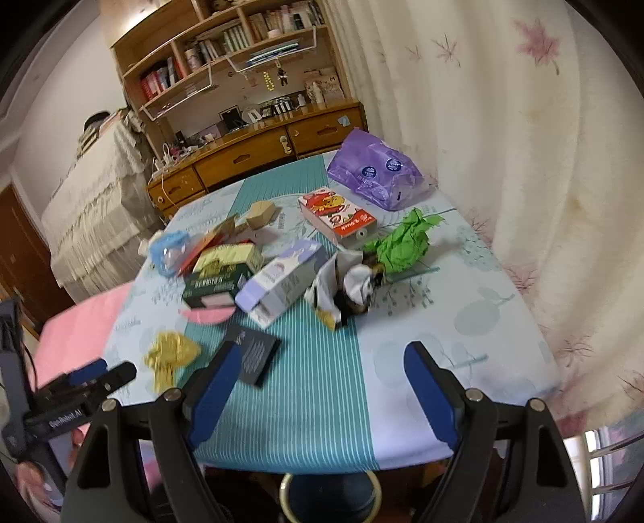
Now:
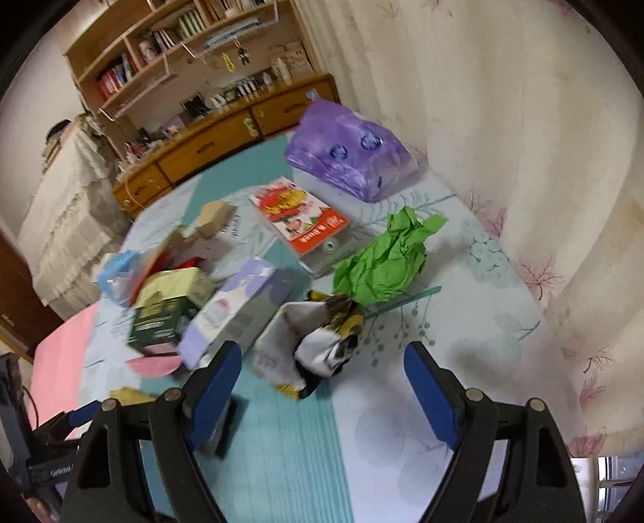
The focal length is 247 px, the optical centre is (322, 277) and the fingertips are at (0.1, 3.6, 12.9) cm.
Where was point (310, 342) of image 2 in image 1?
[353, 272]
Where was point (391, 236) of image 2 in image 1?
[405, 226]
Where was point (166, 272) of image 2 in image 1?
[224, 246]
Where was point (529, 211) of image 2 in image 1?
[511, 222]
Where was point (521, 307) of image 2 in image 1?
[499, 284]
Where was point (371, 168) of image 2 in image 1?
[393, 185]
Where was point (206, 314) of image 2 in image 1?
[265, 272]
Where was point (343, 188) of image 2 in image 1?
[370, 200]
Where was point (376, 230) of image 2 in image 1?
[394, 229]
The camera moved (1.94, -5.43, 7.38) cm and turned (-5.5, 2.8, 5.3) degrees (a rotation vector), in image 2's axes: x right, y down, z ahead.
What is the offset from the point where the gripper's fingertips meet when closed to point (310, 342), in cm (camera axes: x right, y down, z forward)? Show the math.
Same point in image 1: (353, 272)
Lens distortion: small
Corrected for the turn = (353, 272) rotated by (5.5, -2.8, -5.3) degrees = (339, 246)
Disparity in y = 246 - 342 = -96 px
Pixels from centre = 246 - 277 = -31 px
Depth = (focal length * move down - pixels from centre * move ahead) / disparity = (247 * (-5.43) - (-31) * 7.38) / (-96) = (-1341.21 - (-228.78)) / (-96) = -1112.43 / (-96) = 11.6 cm
Right of the camera ≈ -0.6 cm
Down from the camera ≈ 3.2 cm
From the fingertips = (right, down, depth) - fingertips = (-0.6, 3.2, 11.6) - (0.1, 3.6, 12.9) = (-0.7, -0.4, -1.3) cm
If I closed now, would that point be between the fingertips? yes
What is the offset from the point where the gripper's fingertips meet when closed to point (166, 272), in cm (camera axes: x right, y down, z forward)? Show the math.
Same point in image 1: (224, 246)
Lens distortion: large, but it has little effect on this depth
Corrected for the turn = (224, 246) rotated by (5.5, -2.8, -5.3) degrees = (204, 231)
Disparity in y = 231 - 272 = -41 px
Pixels from centre = 231 - 277 = -46 px
Depth = (focal length * move down - pixels from centre * move ahead) / disparity = (247 * (-5.43) - (-46) * 7.38) / (-41) = (-1341.21 - (-339.48)) / (-41) = -1001.73 / (-41) = 24.4 cm
Right of the camera ≈ -18.0 cm
Down from the camera ≈ -0.5 cm
From the fingertips = (right, down, depth) - fingertips = (-18.0, -0.5, 24.4) - (0.1, 3.6, 12.9) = (-18.1, -4.1, 11.5) cm
If I closed now, would that point be between the fingertips? no
